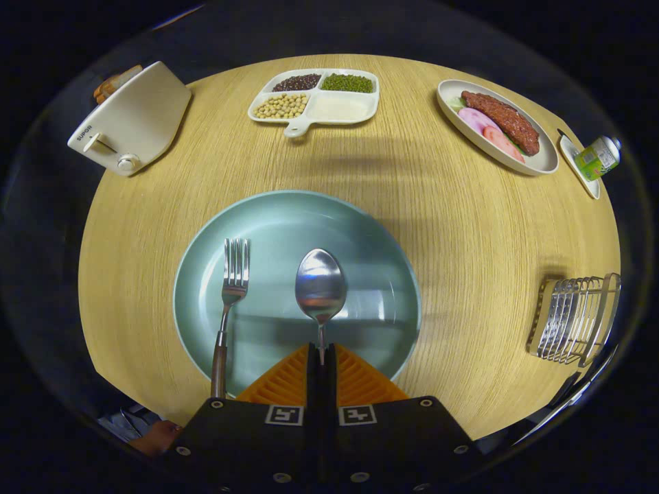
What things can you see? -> Toaster, plates, fork, spoon, beans, meat, small can, wire rack.
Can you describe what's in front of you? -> My gripper is at a spoon on a pale green plate beside a fork, on a wooden table with a toaster, a divided dish of beans, a plate of food, a small can and a wire rack.
Determine the distance from the steel fork at (x=229, y=302) to the steel spoon at (x=320, y=285). Tell me briefly. -> Approximately 8.1cm.
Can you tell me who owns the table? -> No, I can't tell from the photo.
